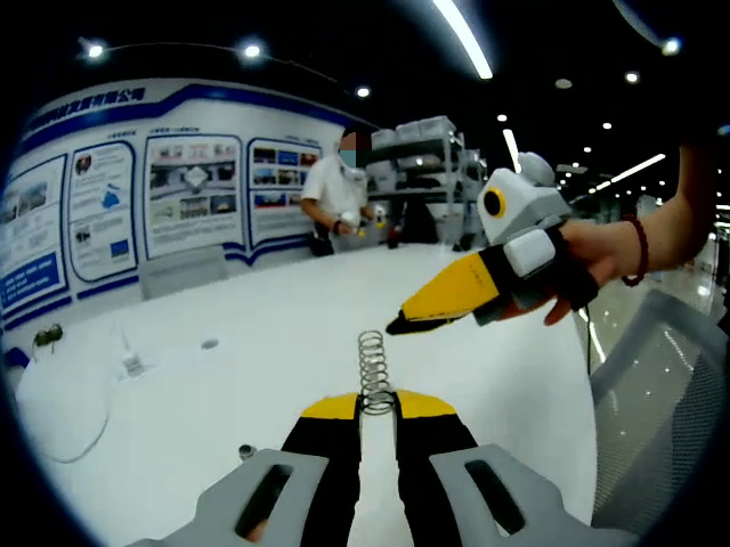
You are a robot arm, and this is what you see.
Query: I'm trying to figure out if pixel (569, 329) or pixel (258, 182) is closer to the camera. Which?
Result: pixel (569, 329)
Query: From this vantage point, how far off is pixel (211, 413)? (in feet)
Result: 0.7
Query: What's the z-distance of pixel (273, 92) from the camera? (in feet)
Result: 6.2
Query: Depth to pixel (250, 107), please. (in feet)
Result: 5.7
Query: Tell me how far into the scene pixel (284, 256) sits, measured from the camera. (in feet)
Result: 8.1
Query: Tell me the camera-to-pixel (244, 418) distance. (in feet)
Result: 0.7
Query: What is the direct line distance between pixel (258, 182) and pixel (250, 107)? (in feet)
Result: 2.7
